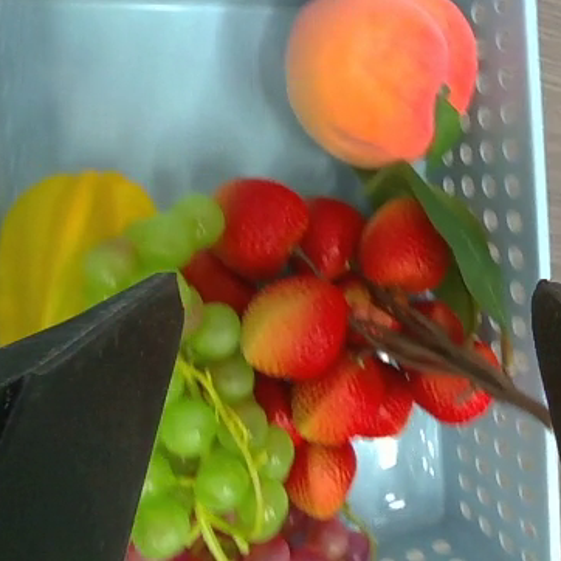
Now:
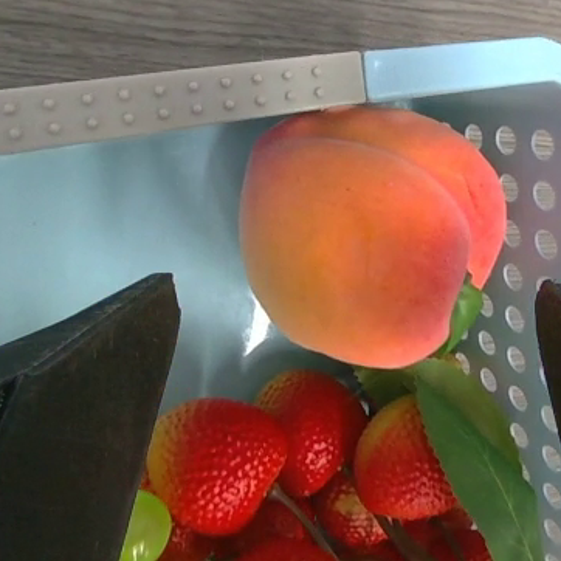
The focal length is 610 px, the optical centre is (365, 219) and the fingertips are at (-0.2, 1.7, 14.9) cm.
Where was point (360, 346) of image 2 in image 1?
[368, 139]
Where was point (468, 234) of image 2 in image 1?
[446, 50]
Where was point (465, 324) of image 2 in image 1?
[448, 138]
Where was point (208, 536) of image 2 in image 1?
[248, 276]
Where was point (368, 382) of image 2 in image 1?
[373, 191]
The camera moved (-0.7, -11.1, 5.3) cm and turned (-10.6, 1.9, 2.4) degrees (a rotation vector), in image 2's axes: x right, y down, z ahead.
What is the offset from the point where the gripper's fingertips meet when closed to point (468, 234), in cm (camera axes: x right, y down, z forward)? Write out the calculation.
Same point in image 1: (446, 50)
Lens distortion: small
Without the rotation = (446, 50) rotated by (10.6, -1.9, -2.4) degrees = (421, -82)
Parallax in y = -82 − 234 = -316 px
Pixels from centre = -82 − 219 = -301 px
Depth = (focal length × move down − pixels from centre × move ahead) ÷ parallax = (610 × (-11.1) − (-301) × 5.3) ÷ (-316) = (-6771 − (-1595.3)) ÷ (-316) = -5175.7 ÷ (-316) = 16.4 cm
Right of the camera = (x − centre x) × depth ÷ focal length = (468 − 365) × 16.4 ÷ 610 = 2.8 cm
Down from the camera = (y − centre y) × depth ÷ focal length = (234 − 219) × 16.4 ÷ 610 = 0.4 cm
Offset = (right, down, depth) − fingertips = (2.8, 0.4, 16.4) − (-0.2, 1.7, 14.9) = (3.0, -1.3, 1.5) cm
Between the fingers? no
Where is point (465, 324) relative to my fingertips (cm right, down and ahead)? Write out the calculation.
Same point in image 1: (448, 138)
Lens distortion: small
Without the rotation = (448, 138) rotated by (10.6, -1.9, -2.4) degrees = (425, 16)
Parallax in y = 16 − 324 = -308 px
Pixels from centre = 16 − 219 = -203 px
Depth = (focal length × move down − pixels from centre × move ahead) ÷ parallax = (610 × (-11.1) − (-203) × 5.3) ÷ (-308) = (-6771 − (-1075.9)) ÷ (-308) = -5695.1 ÷ (-308) = 18.5 cm
Right of the camera = (x − centre x) × depth ÷ focal length = (465 − 365) × 18.5 ÷ 610 = 3.0 cm
Down from the camera = (y − centre y) × depth ÷ focal length = (324 − 219) × 18.5 ÷ 610 = 3.2 cm
Offset = (right, down, depth) − fingertips = (3.0, 3.2, 18.5) − (-0.2, 1.7, 14.9) = (3.2, 1.5, 3.6) cm
Between the fingers? no
